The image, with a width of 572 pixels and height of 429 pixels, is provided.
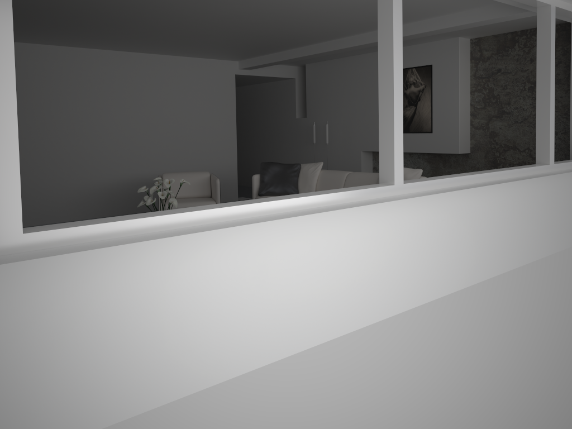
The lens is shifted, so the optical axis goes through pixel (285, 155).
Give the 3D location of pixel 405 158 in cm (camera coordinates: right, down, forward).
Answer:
(195, 5, 800)

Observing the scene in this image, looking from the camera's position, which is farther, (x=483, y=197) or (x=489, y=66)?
(x=489, y=66)

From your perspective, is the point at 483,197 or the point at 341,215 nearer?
the point at 341,215

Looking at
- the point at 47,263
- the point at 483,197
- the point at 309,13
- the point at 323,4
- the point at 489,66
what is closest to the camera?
the point at 47,263

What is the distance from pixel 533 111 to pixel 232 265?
211 inches

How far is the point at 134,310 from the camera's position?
2.16 meters

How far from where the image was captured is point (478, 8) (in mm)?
5201

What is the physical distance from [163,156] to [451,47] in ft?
15.4

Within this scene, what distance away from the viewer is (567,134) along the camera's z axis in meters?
6.07

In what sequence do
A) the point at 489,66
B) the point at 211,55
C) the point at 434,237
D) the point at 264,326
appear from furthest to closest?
the point at 211,55 > the point at 489,66 > the point at 434,237 > the point at 264,326

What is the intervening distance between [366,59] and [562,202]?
4148 mm

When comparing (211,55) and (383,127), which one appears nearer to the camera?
(383,127)

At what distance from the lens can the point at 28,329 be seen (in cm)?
189

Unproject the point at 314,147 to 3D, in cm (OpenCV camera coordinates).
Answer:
(53, -14, 900)

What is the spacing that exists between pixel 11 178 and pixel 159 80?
6.55 meters

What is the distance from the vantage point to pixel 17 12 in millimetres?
4990

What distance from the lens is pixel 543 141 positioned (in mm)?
3999

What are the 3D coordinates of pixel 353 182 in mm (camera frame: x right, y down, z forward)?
(838, 332, 6070)

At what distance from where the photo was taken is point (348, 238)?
2.99 m

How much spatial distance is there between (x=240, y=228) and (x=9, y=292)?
105 cm

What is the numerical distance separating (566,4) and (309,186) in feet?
11.7

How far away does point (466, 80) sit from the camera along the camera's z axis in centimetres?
699

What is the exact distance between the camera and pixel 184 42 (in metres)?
6.88
